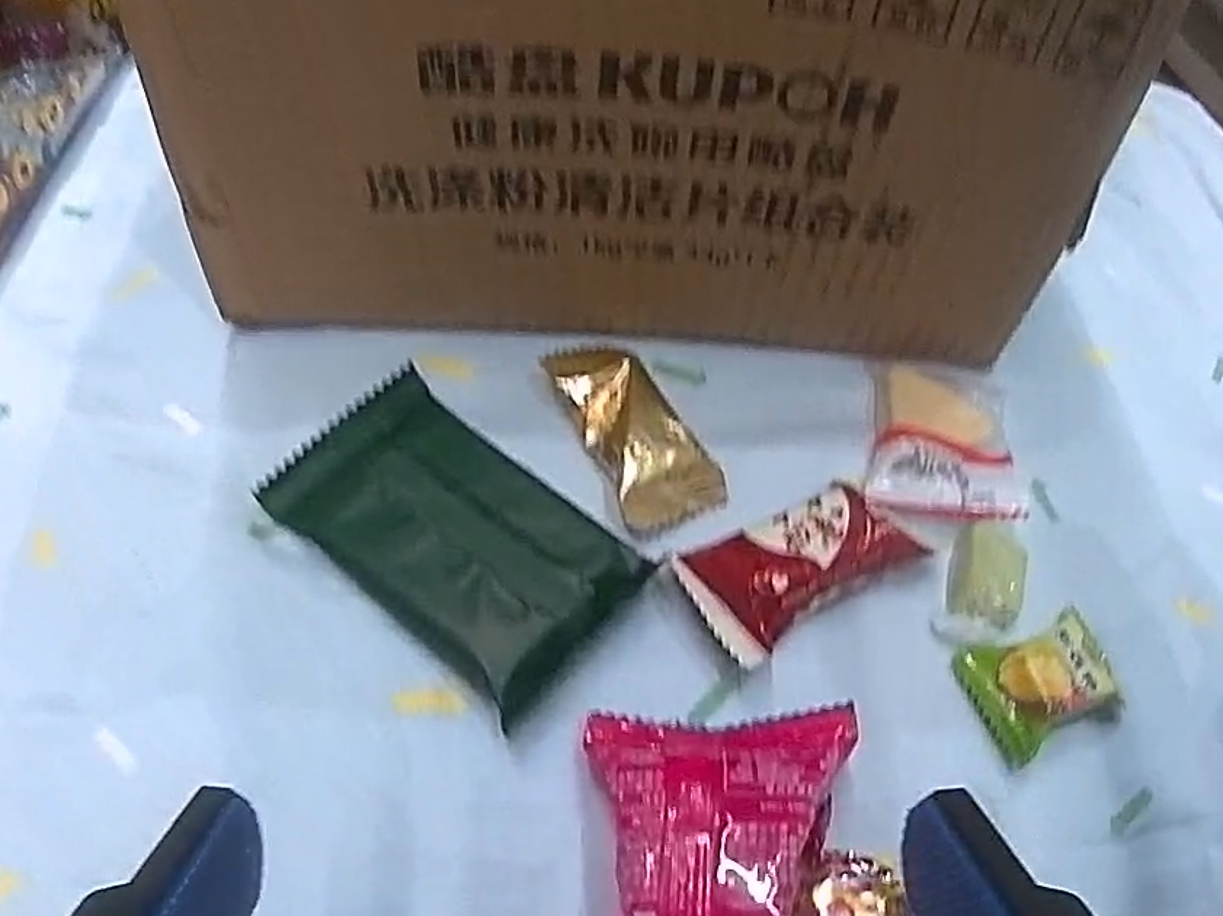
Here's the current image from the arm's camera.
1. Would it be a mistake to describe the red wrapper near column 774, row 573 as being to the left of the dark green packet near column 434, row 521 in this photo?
yes
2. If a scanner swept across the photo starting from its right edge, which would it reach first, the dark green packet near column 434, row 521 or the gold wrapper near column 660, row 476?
the gold wrapper
